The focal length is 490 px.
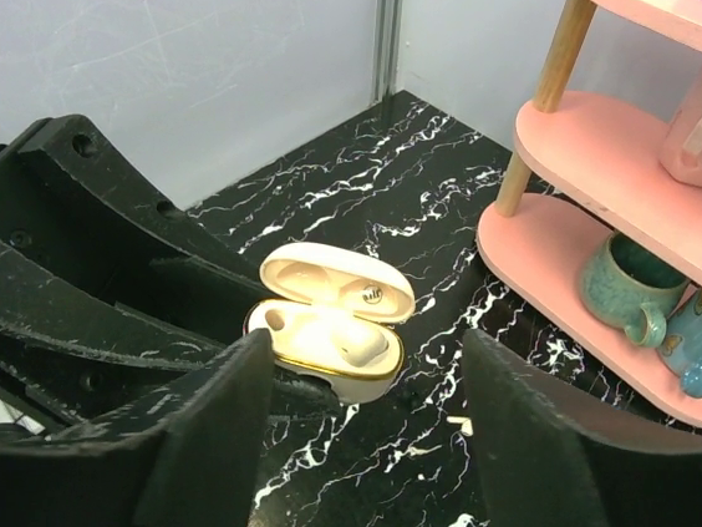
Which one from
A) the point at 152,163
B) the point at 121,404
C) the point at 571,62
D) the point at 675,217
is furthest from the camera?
the point at 152,163

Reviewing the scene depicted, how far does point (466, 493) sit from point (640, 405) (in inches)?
9.01

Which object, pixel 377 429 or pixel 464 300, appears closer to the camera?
pixel 377 429

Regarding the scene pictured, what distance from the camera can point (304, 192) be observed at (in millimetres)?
732

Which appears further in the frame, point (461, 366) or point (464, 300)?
point (464, 300)

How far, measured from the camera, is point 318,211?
0.710 meters

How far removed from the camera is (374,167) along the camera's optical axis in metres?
0.774

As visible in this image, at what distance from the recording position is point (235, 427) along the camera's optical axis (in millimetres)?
111

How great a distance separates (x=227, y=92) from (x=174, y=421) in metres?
0.683

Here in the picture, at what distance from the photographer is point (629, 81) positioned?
2.006 feet

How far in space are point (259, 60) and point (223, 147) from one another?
5.38 inches

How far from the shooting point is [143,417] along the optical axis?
8.2 cm

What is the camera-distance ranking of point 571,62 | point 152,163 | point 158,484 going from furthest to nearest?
1. point 152,163
2. point 571,62
3. point 158,484

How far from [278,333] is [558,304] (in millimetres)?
506

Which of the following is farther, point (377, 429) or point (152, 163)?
point (152, 163)

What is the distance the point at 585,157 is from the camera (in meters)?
0.495

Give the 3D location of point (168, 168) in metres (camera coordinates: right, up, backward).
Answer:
(-0.257, 0.133, -0.699)

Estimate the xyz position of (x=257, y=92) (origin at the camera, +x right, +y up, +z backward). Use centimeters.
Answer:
(-13.9, 25.2, -73.2)

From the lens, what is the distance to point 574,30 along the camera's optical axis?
471 mm

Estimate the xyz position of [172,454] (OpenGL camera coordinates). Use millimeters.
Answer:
(-28, -30, -77)

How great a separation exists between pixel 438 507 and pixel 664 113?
544mm

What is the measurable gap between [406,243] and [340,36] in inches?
14.27

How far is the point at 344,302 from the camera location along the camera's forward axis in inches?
6.53
